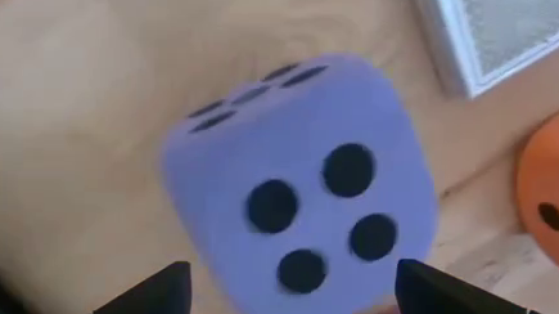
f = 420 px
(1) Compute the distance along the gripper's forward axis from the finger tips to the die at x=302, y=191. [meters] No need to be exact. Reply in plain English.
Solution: Measured along the approach axis, the fingertips are short of the die at x=302, y=191 by 0.02 meters.
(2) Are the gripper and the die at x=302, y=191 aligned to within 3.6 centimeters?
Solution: yes
